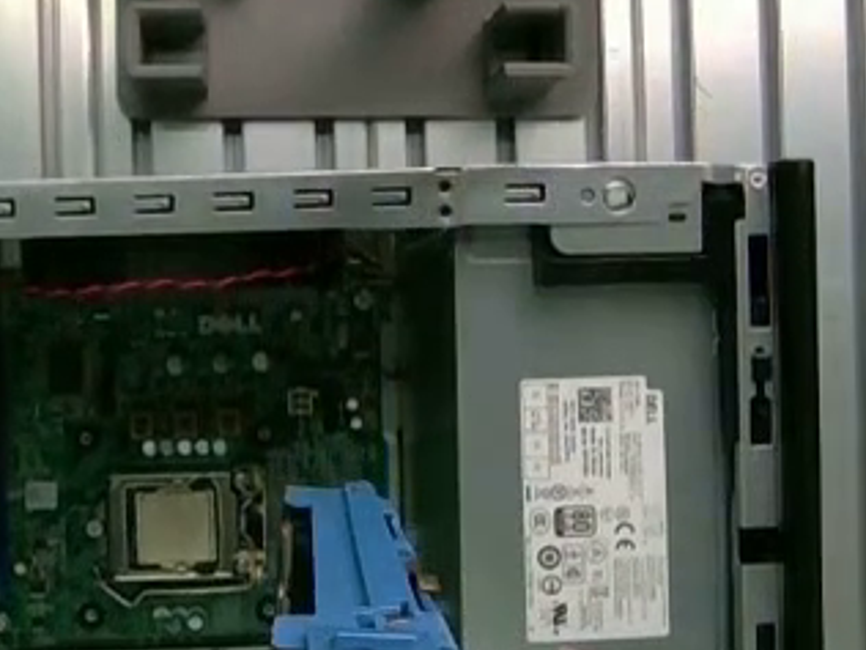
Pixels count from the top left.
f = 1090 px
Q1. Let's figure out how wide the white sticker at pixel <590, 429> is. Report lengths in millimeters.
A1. 41 millimeters

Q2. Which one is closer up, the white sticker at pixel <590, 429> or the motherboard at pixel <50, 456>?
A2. the white sticker

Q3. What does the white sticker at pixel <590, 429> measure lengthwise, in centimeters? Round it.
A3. 8 centimeters

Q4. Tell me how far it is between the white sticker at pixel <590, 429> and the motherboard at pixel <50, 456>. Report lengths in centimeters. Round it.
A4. 23 centimeters

